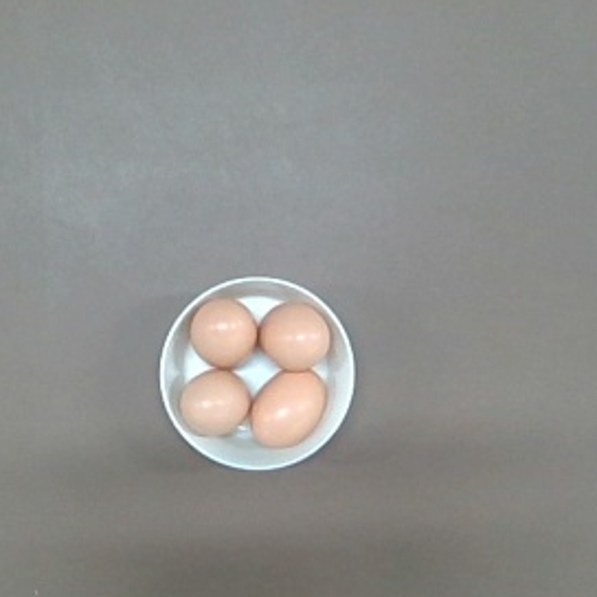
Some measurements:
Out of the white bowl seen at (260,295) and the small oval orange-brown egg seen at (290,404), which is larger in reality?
white bowl

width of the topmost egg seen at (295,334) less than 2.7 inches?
Yes

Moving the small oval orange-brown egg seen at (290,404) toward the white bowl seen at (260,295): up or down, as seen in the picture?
up

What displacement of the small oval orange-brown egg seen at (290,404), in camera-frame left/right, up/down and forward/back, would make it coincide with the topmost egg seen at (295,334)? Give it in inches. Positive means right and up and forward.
+0.1, +1.7, -0.3

